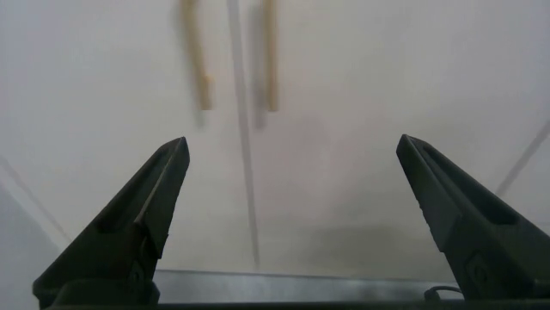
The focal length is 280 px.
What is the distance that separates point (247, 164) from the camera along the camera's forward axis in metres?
0.409

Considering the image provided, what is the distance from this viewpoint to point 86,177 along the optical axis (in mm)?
440

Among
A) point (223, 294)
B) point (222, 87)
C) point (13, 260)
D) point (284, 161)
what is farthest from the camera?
point (223, 294)

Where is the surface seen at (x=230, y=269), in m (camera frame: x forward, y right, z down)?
(0.660, -0.102, 0.265)

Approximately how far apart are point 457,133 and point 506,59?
0.098m

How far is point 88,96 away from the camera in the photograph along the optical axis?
13.23 inches

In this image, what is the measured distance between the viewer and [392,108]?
0.335 meters

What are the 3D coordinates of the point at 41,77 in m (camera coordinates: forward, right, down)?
(0.320, -0.268, -0.093)

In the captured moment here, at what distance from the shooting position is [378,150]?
38.2cm

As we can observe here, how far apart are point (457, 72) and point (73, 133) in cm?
48.2

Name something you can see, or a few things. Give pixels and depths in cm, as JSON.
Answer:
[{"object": "cabinet doors", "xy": [345, 172], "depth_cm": 41.4}]

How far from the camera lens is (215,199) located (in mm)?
468

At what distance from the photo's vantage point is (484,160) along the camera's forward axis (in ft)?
1.278

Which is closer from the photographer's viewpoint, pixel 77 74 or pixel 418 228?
pixel 77 74

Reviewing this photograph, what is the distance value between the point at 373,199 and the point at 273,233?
200mm

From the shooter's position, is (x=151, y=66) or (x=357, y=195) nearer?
(x=151, y=66)

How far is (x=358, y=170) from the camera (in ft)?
1.351

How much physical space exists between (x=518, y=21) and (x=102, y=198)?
60.3cm
